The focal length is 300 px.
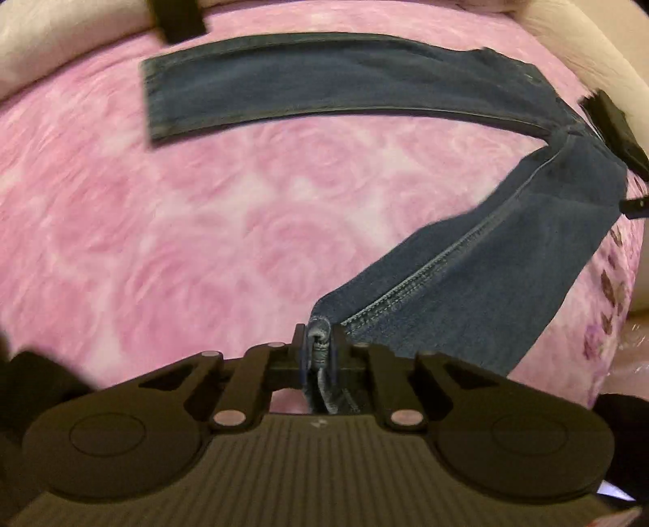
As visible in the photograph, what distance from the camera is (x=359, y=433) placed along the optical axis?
0.194 feet

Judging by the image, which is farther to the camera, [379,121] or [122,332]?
[379,121]

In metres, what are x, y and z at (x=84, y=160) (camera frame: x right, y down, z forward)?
(-0.250, -0.113, 0.224)

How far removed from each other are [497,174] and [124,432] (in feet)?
1.278

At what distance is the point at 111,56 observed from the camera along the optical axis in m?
0.262

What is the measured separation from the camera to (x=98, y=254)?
0.207 metres

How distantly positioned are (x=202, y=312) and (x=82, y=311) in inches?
4.49

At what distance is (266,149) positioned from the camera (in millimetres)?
262

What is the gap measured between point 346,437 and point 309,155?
10.05 inches

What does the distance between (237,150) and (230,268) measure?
114 mm

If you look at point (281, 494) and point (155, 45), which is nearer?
point (281, 494)

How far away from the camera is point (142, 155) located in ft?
0.780

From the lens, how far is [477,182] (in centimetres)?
29.7

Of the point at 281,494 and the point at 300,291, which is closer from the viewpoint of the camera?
the point at 281,494

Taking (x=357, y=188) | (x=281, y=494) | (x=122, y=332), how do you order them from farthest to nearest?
(x=357, y=188) > (x=122, y=332) > (x=281, y=494)

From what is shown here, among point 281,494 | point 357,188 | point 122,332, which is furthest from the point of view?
point 357,188

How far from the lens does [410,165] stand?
28.6 centimetres

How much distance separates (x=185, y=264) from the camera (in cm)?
22.1

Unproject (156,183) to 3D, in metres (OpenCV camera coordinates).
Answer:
(-0.151, -0.077, 0.234)

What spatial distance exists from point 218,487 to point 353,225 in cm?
23.3

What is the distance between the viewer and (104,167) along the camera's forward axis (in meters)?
0.227

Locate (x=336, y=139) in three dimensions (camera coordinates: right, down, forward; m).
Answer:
(0.012, -0.128, 0.279)

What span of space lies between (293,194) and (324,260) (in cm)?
6.5
